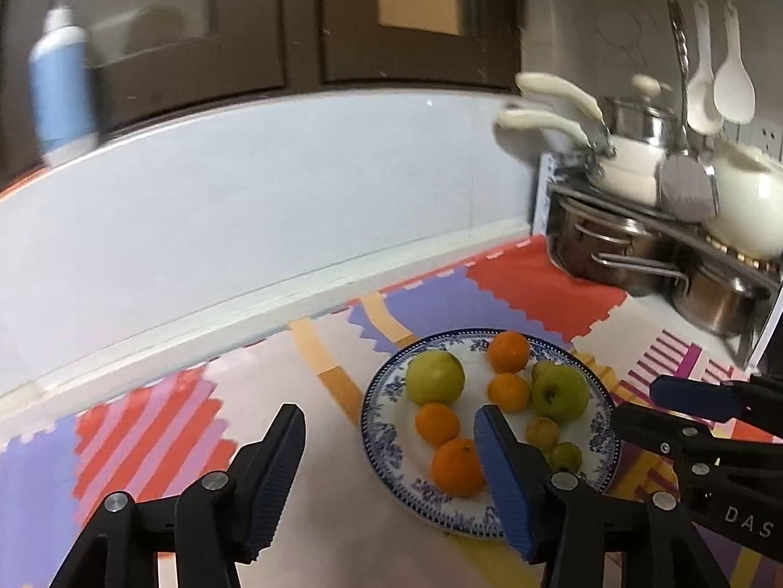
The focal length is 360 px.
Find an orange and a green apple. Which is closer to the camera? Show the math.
Orange: at (457, 468), depth ≈ 21.4 cm
Green apple: at (434, 372), depth ≈ 27.7 cm
Depths: 21.4 < 27.7
Closer: orange
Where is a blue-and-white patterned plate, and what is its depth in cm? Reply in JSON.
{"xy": [398, 454], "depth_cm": 25.3}
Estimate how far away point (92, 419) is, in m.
0.27
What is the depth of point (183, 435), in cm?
27.4
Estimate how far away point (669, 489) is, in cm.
20.1
